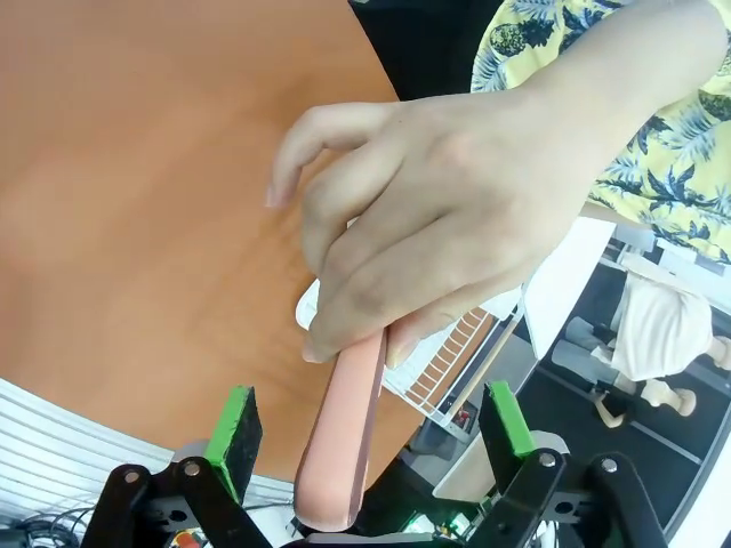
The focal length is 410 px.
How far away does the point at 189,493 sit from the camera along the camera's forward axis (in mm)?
87

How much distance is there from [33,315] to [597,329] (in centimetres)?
306.4

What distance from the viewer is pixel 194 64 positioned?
1.163ft

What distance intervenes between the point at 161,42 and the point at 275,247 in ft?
0.938

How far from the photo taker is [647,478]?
3.212 m

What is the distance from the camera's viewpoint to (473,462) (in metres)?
1.834

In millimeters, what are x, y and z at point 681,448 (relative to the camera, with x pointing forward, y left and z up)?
(3148, -3303, -1749)

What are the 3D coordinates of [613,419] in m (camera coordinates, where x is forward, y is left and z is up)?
(2.200, -1.587, -0.885)

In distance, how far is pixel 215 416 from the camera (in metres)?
0.556

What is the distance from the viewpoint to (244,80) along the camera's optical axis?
0.401 metres

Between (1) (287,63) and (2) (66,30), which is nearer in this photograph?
(2) (66,30)

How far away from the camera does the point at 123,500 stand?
8.3 cm

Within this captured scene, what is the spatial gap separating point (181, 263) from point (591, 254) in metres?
1.528

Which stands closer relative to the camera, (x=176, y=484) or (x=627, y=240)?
(x=176, y=484)

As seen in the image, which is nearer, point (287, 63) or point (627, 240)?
point (287, 63)

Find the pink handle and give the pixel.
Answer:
[348, 434]

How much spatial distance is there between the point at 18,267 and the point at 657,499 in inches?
191.17

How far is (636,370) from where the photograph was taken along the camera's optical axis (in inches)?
66.85
